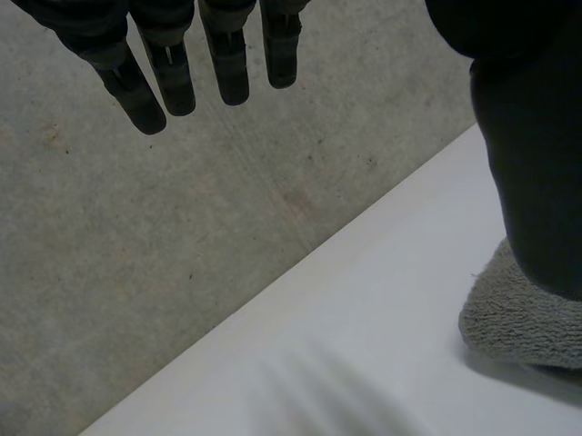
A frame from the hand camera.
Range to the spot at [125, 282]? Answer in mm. The camera is 579 millimetres from the spot at [125, 282].
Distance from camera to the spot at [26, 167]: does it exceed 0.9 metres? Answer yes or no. no
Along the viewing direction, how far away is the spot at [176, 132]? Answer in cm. Looks like 59.9 centimetres.
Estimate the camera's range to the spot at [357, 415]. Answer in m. Roughly 0.291 metres.
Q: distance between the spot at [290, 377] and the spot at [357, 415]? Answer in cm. Estimated: 10.9 centimetres.
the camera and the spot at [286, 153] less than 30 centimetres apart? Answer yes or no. no
